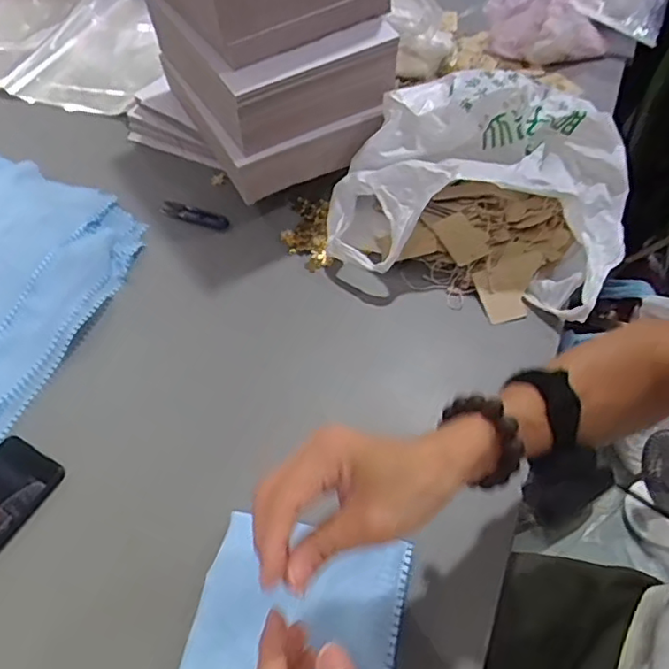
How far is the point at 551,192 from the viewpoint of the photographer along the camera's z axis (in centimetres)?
62.7

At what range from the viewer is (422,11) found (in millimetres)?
761

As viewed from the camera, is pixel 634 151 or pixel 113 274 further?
pixel 634 151

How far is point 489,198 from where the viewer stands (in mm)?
728

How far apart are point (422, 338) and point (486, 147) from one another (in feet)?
0.81

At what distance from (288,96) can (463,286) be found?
0.28m

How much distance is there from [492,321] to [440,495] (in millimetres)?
321

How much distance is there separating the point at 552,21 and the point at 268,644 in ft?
3.08

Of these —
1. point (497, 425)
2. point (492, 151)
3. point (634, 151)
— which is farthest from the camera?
point (634, 151)

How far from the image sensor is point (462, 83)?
2.306 feet

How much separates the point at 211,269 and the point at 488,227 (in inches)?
12.92

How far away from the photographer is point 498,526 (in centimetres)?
52.2

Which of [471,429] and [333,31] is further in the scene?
[333,31]

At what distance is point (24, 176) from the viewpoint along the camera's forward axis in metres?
0.78

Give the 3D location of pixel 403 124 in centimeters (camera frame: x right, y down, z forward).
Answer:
(7.8, -24.0, 70.0)

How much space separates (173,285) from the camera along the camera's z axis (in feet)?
2.36

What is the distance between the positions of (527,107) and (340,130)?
21.5cm

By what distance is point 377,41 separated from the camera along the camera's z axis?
68.6 centimetres

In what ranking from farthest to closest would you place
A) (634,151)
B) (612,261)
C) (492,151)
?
1. (634,151)
2. (492,151)
3. (612,261)

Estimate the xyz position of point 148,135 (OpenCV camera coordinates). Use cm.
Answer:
(-26.5, -28.3, 87.2)

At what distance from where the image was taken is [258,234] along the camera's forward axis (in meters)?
0.75

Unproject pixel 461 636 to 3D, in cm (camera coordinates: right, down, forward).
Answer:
(10.1, 24.0, 48.7)

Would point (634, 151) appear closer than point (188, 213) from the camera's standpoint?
No
